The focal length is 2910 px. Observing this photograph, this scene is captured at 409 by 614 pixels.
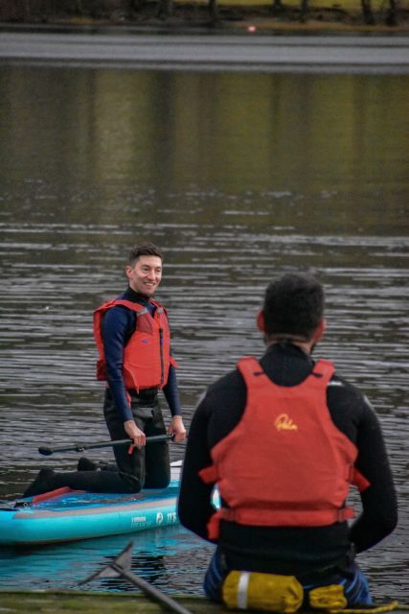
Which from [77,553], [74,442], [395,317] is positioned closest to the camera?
[77,553]

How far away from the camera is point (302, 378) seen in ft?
28.0

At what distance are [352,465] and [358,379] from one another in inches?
507

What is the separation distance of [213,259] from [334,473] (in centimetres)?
2282

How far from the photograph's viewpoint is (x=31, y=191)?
42.4m

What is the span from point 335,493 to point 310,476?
0.37 ft

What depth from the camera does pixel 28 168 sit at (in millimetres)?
48469

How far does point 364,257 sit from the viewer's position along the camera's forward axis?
104 ft

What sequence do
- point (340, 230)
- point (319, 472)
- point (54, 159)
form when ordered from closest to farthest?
point (319, 472)
point (340, 230)
point (54, 159)

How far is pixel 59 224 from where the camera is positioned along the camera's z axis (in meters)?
36.4

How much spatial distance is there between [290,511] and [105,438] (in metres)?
9.93

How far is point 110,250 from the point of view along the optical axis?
106ft

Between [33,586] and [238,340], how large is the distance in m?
10.5

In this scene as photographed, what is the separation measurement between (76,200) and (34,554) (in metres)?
26.5

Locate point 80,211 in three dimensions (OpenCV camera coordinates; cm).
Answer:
(-164, -127, 3872)

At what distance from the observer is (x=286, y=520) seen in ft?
28.1

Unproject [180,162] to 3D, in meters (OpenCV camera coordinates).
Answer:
(-0.42, -2.54, 51.31)

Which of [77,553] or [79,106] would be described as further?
[79,106]

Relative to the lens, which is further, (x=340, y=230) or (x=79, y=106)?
(x=79, y=106)

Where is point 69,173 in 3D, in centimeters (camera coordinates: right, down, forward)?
(-222, -220, 4787)

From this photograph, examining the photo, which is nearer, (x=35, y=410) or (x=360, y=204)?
(x=35, y=410)

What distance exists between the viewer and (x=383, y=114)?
7494 cm

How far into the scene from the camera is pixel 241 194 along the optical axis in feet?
140
